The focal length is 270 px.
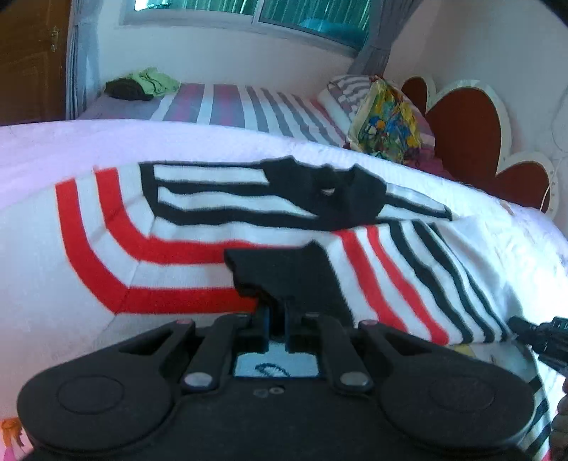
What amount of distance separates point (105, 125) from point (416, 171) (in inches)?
19.82

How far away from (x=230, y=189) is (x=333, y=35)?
1.699 metres

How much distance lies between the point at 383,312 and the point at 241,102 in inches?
49.69

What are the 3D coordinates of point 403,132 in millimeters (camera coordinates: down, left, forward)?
(-519, -582, 1071)

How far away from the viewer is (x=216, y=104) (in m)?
1.081

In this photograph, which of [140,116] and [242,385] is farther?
[140,116]

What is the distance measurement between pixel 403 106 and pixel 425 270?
1.185 metres

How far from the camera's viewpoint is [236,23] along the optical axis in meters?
1.107

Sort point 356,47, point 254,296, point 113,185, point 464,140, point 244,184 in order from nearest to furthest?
point 254,296 < point 113,185 < point 244,184 < point 464,140 < point 356,47

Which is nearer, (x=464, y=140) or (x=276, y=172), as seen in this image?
(x=276, y=172)

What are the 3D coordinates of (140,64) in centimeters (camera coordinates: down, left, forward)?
(-102.5, 80.9, 109.5)

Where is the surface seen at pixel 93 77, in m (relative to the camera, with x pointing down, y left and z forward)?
(-0.928, 1.059, 0.975)

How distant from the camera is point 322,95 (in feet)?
4.648

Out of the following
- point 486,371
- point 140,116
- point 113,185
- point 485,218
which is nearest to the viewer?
point 486,371

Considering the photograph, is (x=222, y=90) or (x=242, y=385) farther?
(x=222, y=90)

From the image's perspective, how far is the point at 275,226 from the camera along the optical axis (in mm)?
204

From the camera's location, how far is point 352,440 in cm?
4.0

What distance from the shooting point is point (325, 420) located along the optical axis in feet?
0.152

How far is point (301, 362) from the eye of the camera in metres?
0.129

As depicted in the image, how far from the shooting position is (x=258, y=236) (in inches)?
7.53

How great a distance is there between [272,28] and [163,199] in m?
1.567

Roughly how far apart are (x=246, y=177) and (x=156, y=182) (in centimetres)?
8.3

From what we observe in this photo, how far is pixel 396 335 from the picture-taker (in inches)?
3.27
